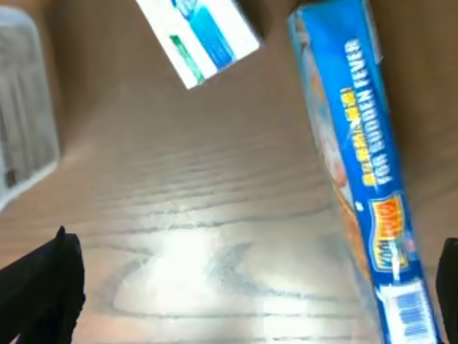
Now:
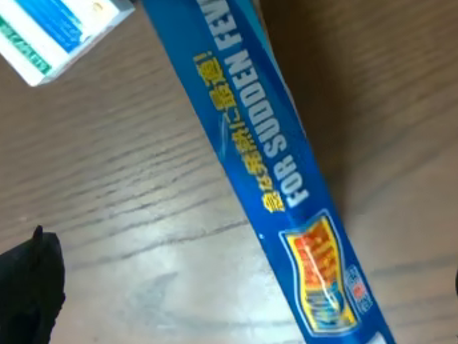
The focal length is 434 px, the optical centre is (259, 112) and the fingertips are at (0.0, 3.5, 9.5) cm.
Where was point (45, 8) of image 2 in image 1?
[211, 38]
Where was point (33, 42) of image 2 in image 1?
[197, 59]
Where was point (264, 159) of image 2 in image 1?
[369, 153]
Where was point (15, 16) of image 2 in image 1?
[189, 40]
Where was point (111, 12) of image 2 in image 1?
[252, 47]
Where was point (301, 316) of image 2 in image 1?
[371, 256]
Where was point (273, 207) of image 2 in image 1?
[369, 182]
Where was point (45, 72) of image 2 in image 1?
[199, 80]
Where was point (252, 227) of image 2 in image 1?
[348, 197]
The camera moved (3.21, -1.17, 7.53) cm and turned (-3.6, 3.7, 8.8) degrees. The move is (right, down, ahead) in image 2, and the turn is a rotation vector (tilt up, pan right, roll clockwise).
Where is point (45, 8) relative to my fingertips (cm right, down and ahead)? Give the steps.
In image 1: (211, 38)
Lens distortion: small
Corrected for the turn = (211, 38) rotated by (3.6, -3.7, -8.8) degrees = (169, 19)
Disparity in x = 169 − 45 = 124 px
Pixels from centre = 169 − 259 = -90 px
Depth = (focal length × move right − pixels from centre × move ahead) ÷ disparity = (434 × 3.21 − (-90) × 7.53) ÷ 124 = (1393.14 − (-677.7)) ÷ 124 = 2070.84 ÷ 124 = 16.7 cm
Right of the camera = (x − centre x) × depth ÷ focal length = (45 − 259) × 16.7 ÷ 434 = -8.2 cm
Down from the camera = (y − centre y) × depth ÷ focal length = (8 − 112) × 16.7 ÷ 434 = -4.0 cm
Offset = (right, down, depth) − fingertips = (-8.2, -4.0, 16.7) − (0.0, 3.5, 9.5) = (-8.2, -7.5, 7.2) cm
Between the fingers? no
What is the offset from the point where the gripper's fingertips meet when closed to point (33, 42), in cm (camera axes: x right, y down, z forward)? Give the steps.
In image 1: (197, 59)
Lens distortion: small
Corrected for the turn = (197, 59) rotated by (3.6, -3.7, -8.8) degrees = (158, 43)
Disparity in x = 158 − 33 = 125 px
Pixels from centre = 158 − 259 = -101 px
Depth = (focal length × move right − pixels from centre × move ahead) ÷ disparity = (434 × 3.21 − (-101) × 7.53) ÷ 125 = (1393.14 − (-760.53)) ÷ 125 = 2153.67 ÷ 125 = 17.2 cm
Right of the camera = (x − centre x) × depth ÷ focal length = (33 − 259) × 17.2 ÷ 434 = -9.0 cm
Down from the camera = (y − centre y) × depth ÷ focal length = (42 − 112) × 17.2 ÷ 434 = -2.8 cm
Offset = (right, down, depth) − fingertips = (-9.0, -2.8, 17.2) − (0.0, 3.5, 9.5) = (-9.0, -6.3, 7.7) cm
Between the fingers? no
